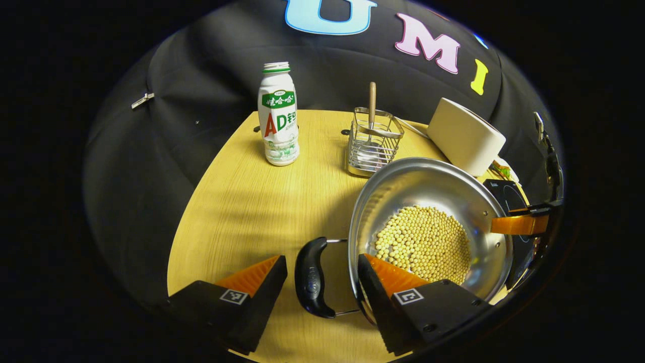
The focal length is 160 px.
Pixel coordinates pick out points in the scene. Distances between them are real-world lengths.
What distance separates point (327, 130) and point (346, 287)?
374 mm

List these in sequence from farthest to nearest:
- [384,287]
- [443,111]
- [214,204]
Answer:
[443,111] > [214,204] > [384,287]

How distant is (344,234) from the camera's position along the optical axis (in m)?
0.202

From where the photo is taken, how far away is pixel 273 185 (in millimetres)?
249

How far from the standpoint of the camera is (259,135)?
348mm

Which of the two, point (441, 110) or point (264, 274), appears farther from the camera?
point (441, 110)

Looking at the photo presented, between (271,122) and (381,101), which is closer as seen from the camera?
(271,122)

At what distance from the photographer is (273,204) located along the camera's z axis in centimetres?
22.3

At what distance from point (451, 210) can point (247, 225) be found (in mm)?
326

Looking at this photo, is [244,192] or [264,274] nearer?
[264,274]

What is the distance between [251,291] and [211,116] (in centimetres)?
63.6

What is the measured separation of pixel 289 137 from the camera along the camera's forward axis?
0.242m

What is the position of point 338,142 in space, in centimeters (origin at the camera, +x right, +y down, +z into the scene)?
(2.9, -10.8, 35.5)

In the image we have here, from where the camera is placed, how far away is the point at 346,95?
527 millimetres

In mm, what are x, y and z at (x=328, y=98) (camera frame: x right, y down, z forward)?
(11, -365, 530)

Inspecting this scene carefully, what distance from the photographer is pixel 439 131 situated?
1.243 feet

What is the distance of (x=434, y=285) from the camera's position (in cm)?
6.2

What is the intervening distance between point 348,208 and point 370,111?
208mm

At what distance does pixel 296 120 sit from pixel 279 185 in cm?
11.9

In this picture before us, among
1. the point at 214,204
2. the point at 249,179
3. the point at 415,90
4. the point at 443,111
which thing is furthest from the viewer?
the point at 415,90

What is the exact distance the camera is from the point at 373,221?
197 millimetres

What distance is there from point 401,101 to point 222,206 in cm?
73.0

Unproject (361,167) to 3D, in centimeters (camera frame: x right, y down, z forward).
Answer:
(5.9, -3.3, 26.9)
